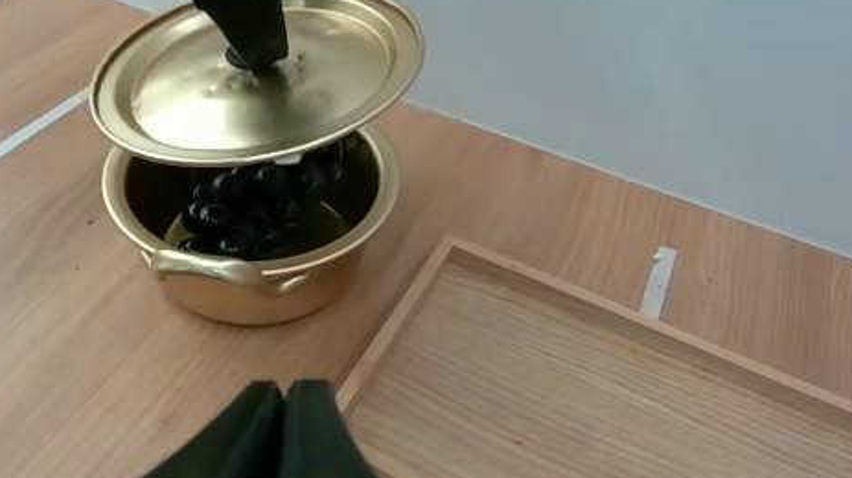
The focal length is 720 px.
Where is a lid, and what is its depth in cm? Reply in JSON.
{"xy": [170, 100], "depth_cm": 35.5}
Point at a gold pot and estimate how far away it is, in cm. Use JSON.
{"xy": [146, 193], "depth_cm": 42.3}
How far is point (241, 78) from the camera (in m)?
0.36
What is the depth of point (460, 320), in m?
0.41
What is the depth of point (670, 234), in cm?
49.3
